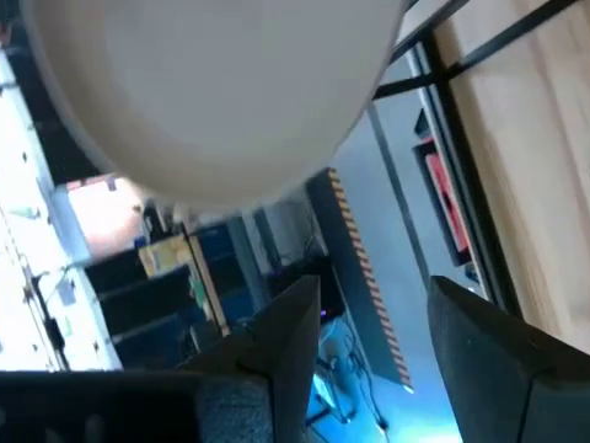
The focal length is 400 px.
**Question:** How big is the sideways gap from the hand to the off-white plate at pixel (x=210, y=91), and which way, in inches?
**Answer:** Left 3 in

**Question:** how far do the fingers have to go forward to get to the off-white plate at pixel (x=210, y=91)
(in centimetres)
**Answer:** 9 cm

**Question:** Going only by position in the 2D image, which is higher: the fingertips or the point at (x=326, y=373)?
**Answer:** The fingertips

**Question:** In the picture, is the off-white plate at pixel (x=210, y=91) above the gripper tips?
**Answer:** Yes

